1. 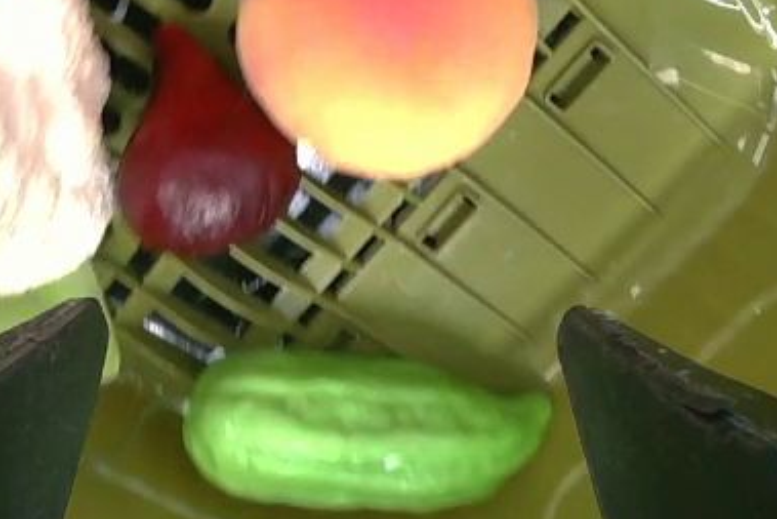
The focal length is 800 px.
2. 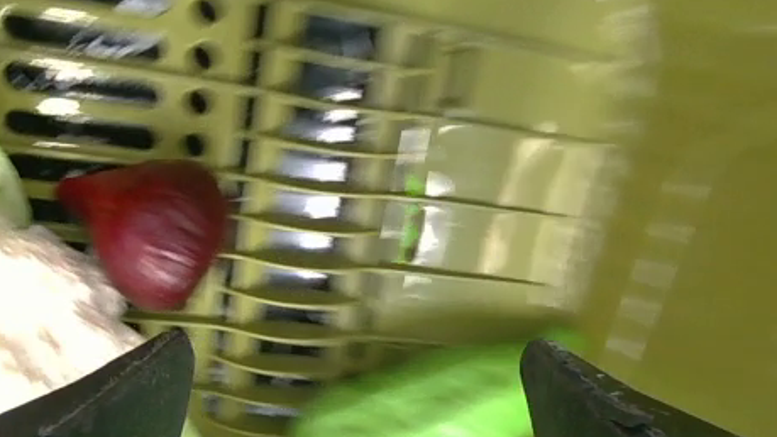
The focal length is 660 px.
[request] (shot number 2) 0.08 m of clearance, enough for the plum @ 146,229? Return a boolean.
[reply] True
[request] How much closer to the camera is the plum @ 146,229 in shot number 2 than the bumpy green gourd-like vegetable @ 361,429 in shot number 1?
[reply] 0.045 m.
